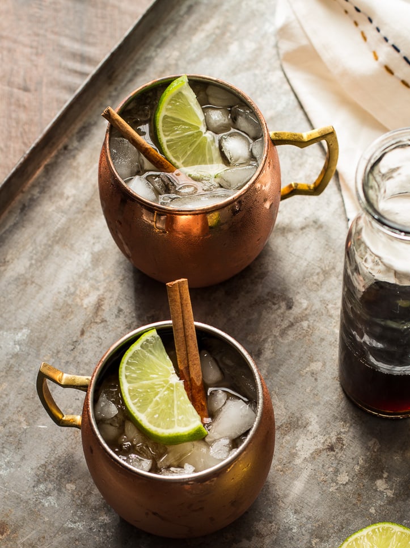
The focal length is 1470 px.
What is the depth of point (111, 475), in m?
0.636
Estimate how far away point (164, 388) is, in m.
0.631
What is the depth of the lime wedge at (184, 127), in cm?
69.3
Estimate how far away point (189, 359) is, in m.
0.640
